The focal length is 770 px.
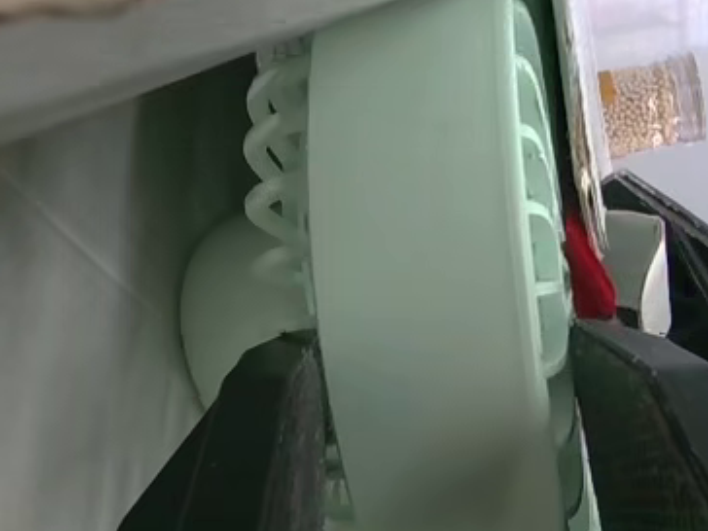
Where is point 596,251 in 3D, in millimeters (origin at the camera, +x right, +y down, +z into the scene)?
(40, -2, 124)

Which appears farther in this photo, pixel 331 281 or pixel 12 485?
pixel 12 485

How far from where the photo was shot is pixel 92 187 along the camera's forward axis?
14.8 cm

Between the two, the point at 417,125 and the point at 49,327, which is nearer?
the point at 417,125

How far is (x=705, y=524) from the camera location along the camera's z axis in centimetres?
5.8

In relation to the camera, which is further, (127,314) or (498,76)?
(127,314)

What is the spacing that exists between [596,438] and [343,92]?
4.9cm

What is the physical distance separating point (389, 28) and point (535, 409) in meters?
0.046

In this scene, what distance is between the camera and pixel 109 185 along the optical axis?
6.01 inches

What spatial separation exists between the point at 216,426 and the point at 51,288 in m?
0.075

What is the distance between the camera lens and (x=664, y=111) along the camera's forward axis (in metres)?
0.455

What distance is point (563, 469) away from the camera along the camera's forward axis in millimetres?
88

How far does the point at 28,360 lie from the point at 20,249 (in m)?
0.018

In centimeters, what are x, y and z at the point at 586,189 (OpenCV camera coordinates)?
(3.7, -1.2, 11.9)

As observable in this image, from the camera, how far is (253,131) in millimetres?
102

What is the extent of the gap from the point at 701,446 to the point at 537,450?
0.023 metres

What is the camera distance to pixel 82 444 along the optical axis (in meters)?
0.136

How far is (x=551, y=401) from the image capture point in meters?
0.088

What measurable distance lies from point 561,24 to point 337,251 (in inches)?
1.67

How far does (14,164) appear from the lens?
130mm

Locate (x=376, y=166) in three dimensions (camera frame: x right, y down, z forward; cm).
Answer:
(0.3, -1.1, 8.6)
